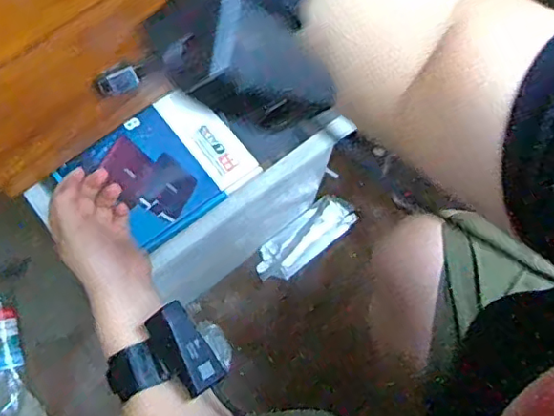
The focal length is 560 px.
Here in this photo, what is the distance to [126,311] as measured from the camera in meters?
0.459

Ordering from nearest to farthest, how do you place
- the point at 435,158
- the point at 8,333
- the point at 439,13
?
the point at 439,13, the point at 435,158, the point at 8,333

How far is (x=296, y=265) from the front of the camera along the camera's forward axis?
891mm

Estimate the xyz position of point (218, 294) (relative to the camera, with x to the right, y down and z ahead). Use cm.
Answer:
(-9.1, 13.3, 86.5)

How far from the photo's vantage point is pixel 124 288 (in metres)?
0.472

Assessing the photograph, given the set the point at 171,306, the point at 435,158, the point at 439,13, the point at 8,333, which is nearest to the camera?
the point at 439,13

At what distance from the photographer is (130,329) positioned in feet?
1.484

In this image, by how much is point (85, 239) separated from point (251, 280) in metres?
0.442

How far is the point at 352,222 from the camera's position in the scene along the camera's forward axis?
0.896m

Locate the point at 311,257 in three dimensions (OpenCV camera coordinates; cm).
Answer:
(5.6, 7.9, 89.6)

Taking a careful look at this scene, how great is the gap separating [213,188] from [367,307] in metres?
0.409

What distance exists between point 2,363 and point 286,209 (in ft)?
1.552

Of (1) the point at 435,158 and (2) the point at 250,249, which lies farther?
(2) the point at 250,249

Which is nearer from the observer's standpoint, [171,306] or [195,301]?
[171,306]

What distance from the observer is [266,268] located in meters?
0.884

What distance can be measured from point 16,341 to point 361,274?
1.743ft

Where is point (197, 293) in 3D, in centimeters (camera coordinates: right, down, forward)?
(-12.1, 13.0, 85.4)

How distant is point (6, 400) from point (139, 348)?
0.500 meters

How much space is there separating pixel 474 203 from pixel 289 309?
0.637m

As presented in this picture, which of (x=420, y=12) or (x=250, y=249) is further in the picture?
(x=250, y=249)

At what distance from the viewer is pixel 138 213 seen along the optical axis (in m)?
0.577

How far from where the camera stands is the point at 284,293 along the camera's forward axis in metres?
0.884

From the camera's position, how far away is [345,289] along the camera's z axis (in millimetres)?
898
